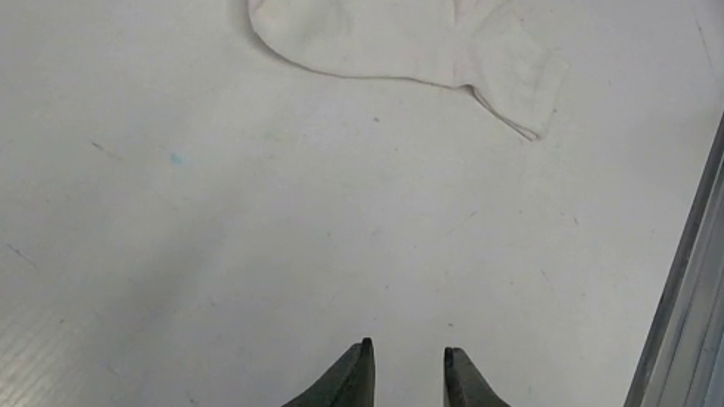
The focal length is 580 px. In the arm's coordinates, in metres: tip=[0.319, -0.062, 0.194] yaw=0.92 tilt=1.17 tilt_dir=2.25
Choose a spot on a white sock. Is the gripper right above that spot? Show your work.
White sock: at (336, 11)
Going straight down, the gripper lands at: (248, 390)
Error right in the picture ≈ 0.033 m
Error up in the picture ≈ 0.239 m
Picture right, in the arm's axes = (cos(yaw), sin(yaw)) = (cos(0.92), sin(0.92)) = (0.606, 0.796)
Picture up, in the arm's axes = (-sin(yaw), cos(yaw)) = (-0.796, 0.606)
Move = error right * picture right + error up * picture up = 0.033 * (0.606, 0.796) + 0.239 * (-0.796, 0.606) = (-0.170, 0.171) m
Goal = tip + move = (0.319, -0.062) + (-0.170, 0.171) = (0.149, 0.109) m
Length of the move = sqrt((-0.170)^2 + 0.171^2) = 0.241 m
Lined up (within 0.02 m)? 0.241 >= 0.02, so no
